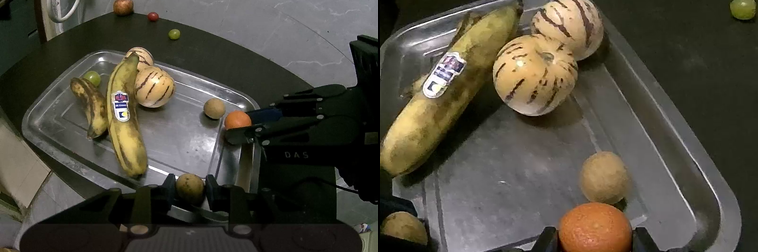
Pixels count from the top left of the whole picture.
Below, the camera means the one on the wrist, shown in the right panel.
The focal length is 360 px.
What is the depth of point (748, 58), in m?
0.272
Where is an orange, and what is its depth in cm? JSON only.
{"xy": [595, 237], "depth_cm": 13.3}
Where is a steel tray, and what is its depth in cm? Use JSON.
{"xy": [692, 170], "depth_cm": 19.0}
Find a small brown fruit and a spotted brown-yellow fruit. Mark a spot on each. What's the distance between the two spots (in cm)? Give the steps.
Small brown fruit: pixel (604, 178), depth ≈ 17.5 cm
Spotted brown-yellow fruit: pixel (403, 228), depth ≈ 15.6 cm
Gap in the image plane ≈ 10.2 cm
Depth gap = 17.5 − 15.6 = 1.9 cm
Distance = √(gap in the image plane² + depth gap²) = √(10.2² + 1.9²) = 10.4 cm
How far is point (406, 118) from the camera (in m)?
0.190
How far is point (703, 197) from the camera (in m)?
0.181
